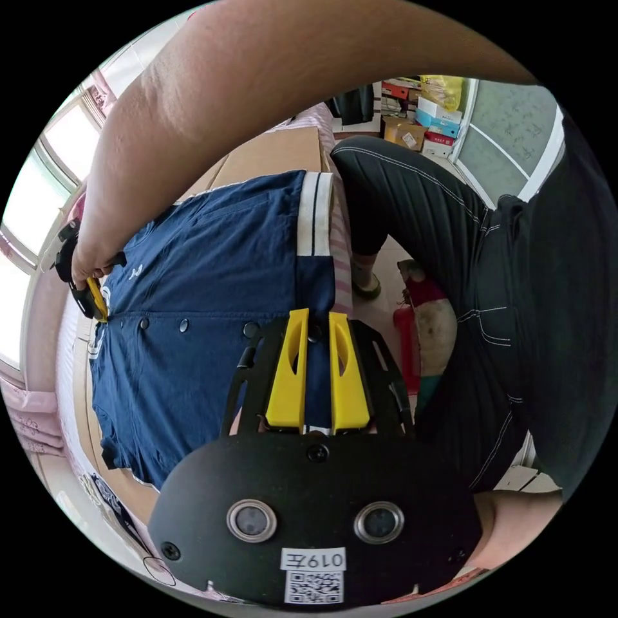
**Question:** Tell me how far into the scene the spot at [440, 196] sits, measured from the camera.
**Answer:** 10.5in

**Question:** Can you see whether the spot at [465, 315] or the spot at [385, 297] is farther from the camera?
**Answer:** the spot at [385, 297]

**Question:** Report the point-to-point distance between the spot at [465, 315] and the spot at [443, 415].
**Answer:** 8.2in

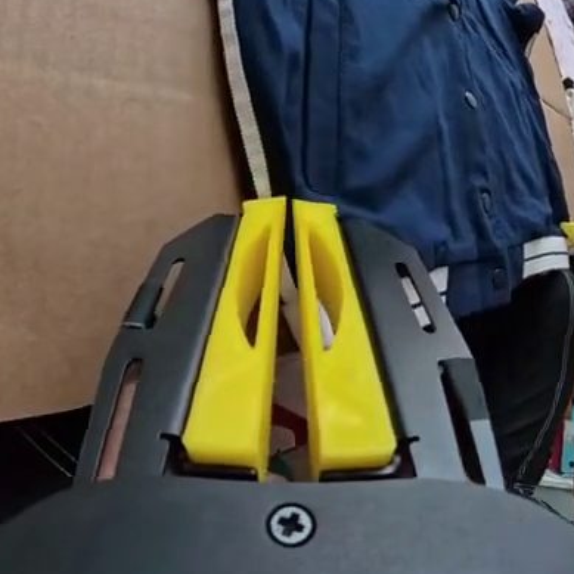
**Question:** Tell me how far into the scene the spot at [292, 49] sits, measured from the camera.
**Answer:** 8.0in

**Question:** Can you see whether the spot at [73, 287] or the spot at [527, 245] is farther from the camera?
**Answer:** the spot at [527, 245]

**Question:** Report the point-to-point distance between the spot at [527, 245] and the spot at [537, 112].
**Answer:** 9.3in

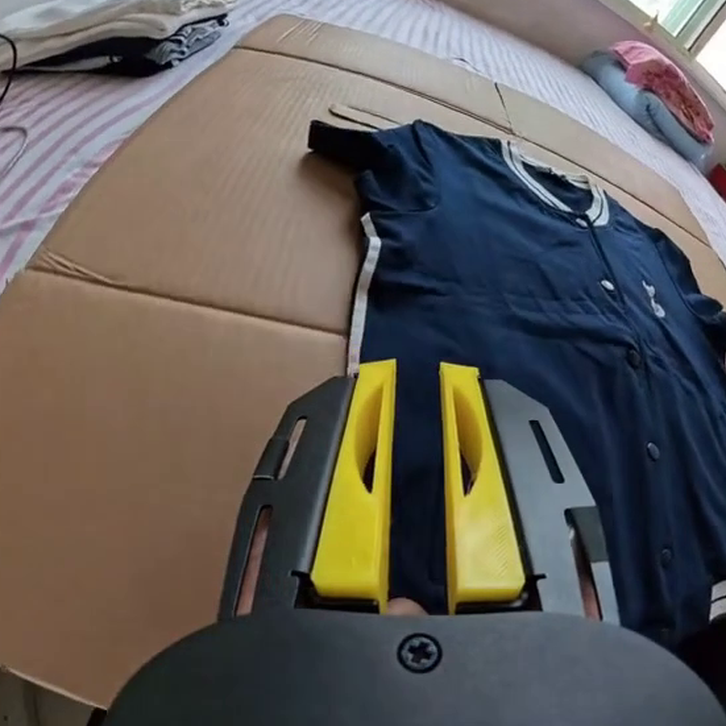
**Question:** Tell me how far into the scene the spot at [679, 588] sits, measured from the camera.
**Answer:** 8.7in

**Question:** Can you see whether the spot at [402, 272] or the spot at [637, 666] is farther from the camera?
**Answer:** the spot at [402, 272]

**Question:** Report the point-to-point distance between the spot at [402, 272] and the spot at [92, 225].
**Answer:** 10.2in

